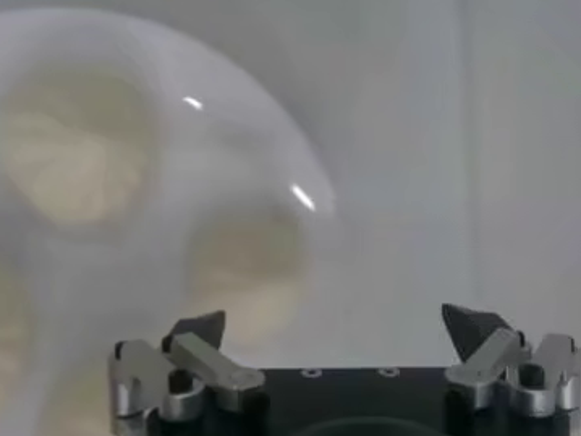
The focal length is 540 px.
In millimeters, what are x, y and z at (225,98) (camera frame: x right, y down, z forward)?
(-44, -82, 362)

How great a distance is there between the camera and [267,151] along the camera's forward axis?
38.0 centimetres

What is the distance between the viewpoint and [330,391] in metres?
0.157

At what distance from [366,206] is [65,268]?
0.868 feet

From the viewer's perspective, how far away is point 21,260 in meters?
0.286

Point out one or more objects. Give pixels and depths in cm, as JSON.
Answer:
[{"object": "baozi", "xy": [80, 154], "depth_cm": 31.2}]

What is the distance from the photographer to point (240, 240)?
0.372 metres

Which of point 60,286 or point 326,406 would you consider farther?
point 60,286

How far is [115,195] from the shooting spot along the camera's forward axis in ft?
1.062

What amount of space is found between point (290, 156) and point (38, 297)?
0.631ft

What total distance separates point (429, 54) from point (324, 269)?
27.3 centimetres

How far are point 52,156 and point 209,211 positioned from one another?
0.340ft

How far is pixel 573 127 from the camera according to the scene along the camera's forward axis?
45.8 centimetres

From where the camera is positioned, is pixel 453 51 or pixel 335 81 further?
pixel 453 51

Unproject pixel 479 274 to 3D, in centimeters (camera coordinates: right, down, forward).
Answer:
(18.4, 5.5, 51.3)

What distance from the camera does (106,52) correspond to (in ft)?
1.015

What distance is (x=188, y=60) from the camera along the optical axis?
0.347m

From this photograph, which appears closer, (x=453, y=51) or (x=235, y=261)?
(x=235, y=261)
